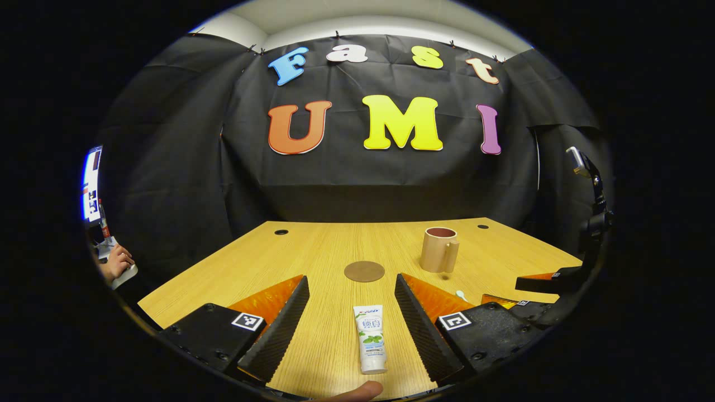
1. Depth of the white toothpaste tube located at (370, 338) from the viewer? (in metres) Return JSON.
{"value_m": 0.167}
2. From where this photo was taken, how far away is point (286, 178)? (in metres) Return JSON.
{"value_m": 0.676}
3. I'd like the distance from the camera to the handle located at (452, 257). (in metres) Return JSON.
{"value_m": 0.286}
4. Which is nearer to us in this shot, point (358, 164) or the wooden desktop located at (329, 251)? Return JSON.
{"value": "wooden desktop located at (329, 251)"}
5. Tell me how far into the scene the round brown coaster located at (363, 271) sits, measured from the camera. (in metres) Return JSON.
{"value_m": 0.357}
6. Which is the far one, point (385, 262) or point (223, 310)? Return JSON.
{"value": "point (385, 262)"}
